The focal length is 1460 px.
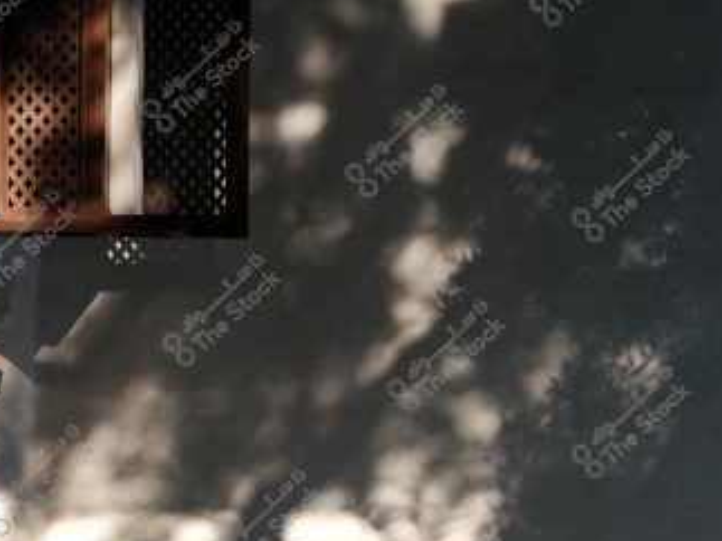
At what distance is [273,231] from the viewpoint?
7.78m

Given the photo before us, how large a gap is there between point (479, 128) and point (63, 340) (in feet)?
8.17

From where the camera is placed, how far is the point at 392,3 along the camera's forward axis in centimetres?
773

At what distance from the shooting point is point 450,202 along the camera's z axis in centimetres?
782

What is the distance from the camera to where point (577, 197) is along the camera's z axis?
7.80 m

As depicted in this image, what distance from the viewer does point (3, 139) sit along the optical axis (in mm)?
7071

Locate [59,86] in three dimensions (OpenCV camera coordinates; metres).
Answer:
(-1.48, -0.90, 7.05)

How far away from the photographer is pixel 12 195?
710cm

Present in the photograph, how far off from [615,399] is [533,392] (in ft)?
1.41

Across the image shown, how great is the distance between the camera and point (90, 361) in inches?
306

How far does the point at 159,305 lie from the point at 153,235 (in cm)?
71

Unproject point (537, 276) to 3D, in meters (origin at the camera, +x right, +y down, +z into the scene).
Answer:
(0.93, 0.03, 7.84)

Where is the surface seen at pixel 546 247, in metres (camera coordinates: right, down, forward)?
(0.98, -0.13, 7.82)

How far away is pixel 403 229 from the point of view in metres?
7.81

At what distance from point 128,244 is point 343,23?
64.6 inches

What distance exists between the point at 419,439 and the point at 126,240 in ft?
6.21

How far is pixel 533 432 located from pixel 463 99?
71.2 inches

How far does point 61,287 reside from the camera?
7697 mm
